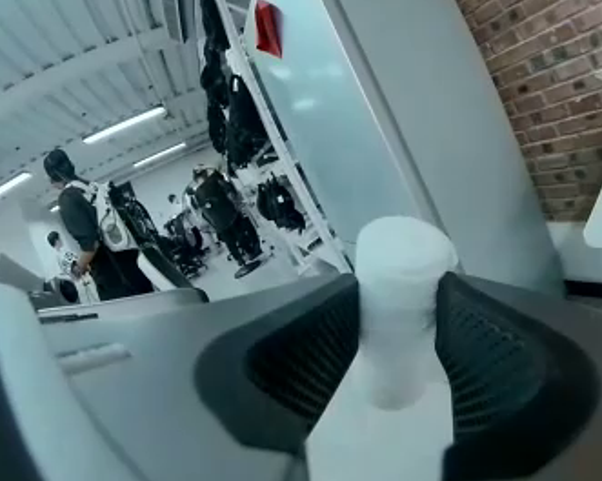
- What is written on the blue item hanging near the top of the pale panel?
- The item hanging near the top of the pale panel is red, not blue, and no writing can be made out on it.
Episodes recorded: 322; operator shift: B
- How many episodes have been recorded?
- 322 episodes have been recorded.
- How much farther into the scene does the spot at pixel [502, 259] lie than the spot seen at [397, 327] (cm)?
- 55cm.
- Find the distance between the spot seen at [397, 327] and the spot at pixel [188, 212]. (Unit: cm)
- 640cm.
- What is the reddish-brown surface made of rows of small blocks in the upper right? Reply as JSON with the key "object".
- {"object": "brick wall"}
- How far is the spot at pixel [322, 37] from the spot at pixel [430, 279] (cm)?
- 58cm.
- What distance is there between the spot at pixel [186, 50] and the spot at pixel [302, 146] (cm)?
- 328cm.
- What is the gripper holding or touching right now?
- The gripper has a white object with a rounded top between its two black fingers.
